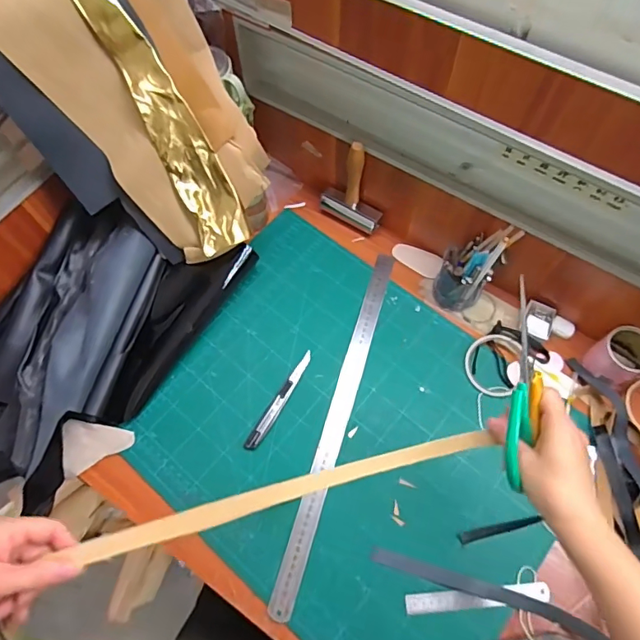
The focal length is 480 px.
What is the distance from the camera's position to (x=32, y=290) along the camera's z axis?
0.68m

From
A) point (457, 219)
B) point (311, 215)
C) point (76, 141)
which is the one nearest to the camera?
point (76, 141)

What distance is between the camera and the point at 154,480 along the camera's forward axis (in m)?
0.63

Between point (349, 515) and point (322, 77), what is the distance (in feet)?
2.03

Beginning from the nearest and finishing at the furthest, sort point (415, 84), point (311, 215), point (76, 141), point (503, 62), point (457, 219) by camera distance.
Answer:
point (503, 62) < point (415, 84) < point (76, 141) < point (457, 219) < point (311, 215)

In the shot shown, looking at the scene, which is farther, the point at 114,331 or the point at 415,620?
the point at 114,331

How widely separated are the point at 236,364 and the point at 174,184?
26.1cm

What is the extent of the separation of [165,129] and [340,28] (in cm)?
24.2

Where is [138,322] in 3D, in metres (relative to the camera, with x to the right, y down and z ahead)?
(-0.259, 0.004, 0.681)

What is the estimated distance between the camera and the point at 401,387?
0.67 m

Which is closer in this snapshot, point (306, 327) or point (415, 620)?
point (415, 620)

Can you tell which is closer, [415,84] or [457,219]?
[415,84]

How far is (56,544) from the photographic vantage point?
0.40 m

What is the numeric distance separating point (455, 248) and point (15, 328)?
624 mm

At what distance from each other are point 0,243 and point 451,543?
0.71 m

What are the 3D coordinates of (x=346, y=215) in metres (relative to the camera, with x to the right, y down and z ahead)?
(0.044, -0.171, 0.782)

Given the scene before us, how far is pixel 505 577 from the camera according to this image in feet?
1.89

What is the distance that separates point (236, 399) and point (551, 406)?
407mm

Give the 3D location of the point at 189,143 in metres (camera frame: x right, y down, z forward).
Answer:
(-0.167, -0.227, 0.612)

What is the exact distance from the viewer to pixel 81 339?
62.6 cm

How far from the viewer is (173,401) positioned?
66.9 cm

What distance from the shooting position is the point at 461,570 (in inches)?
22.79

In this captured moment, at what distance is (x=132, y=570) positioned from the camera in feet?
3.46
